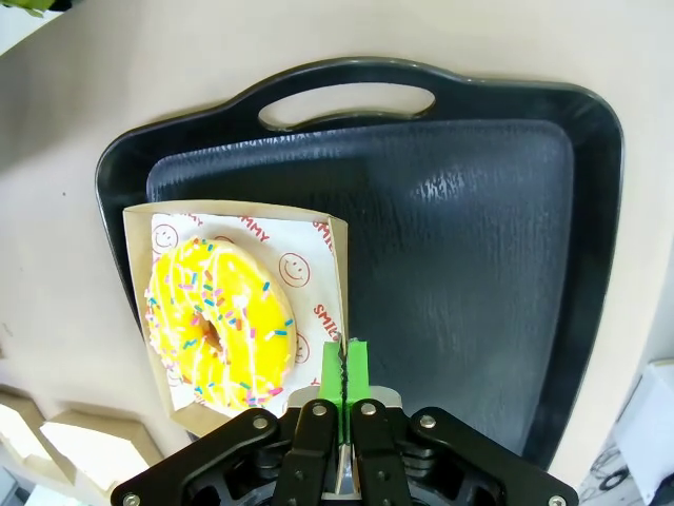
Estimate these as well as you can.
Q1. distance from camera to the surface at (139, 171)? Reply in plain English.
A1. Looks like 0.195 m.

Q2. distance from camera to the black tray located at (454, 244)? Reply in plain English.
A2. Looks like 0.207 m.

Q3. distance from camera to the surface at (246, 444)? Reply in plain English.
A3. Looks like 0.089 m.

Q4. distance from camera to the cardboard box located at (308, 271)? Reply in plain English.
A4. Looks like 0.159 m.

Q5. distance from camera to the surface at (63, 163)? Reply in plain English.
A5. Looks like 0.208 m.

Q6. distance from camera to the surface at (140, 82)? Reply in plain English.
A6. Looks like 0.185 m.

